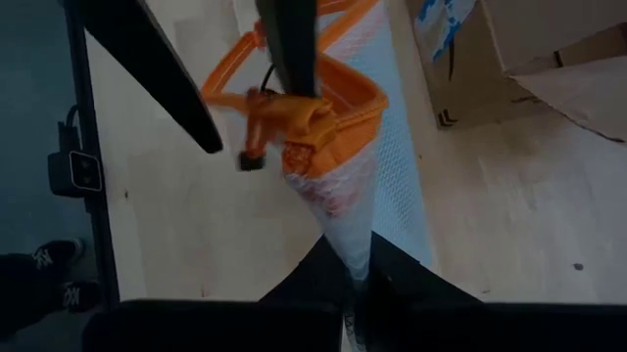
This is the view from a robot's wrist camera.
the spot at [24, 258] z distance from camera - 992 mm
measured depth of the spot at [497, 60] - 269 mm
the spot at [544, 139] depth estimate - 404 mm
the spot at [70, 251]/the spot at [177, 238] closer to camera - the spot at [177, 238]
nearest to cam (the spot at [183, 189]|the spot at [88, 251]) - the spot at [183, 189]
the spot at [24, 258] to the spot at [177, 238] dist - 991 mm
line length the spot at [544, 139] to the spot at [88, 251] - 1331 mm
